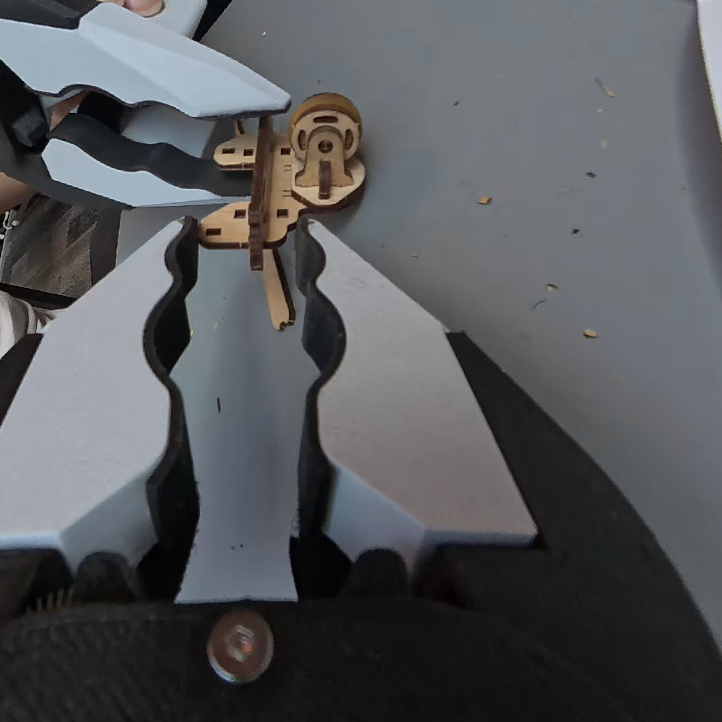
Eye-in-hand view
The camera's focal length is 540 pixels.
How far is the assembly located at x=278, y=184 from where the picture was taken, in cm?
It's roughly 14.7 centimetres from the lens.
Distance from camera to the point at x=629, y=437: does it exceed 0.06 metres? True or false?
true
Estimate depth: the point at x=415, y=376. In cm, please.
Maybe 9.0 centimetres.
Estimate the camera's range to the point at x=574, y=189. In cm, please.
Approximately 12.2 centimetres.
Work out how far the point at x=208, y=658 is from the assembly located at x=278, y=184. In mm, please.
That's roughly 123 millimetres.
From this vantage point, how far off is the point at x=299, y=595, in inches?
Its depth is about 6.3 inches.
